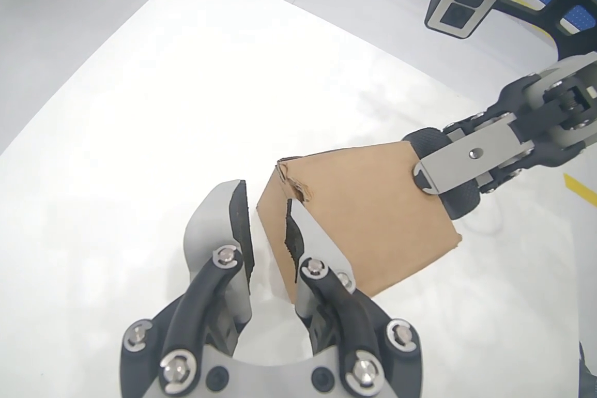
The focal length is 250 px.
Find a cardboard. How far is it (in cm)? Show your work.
Pixel: (363, 195)
Endpoints: (331, 151), (383, 289)
Apparent span = √((383 − 331)² + (289 − 151)²) = 147 px
Actual span ≈ 7.7 cm
Distance from the camera = focal length × actual span / apparent span = 250 × 7.7 / 147 = 13.1 cm
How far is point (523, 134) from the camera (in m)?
0.12
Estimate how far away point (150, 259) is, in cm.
17.6
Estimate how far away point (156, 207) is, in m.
0.19
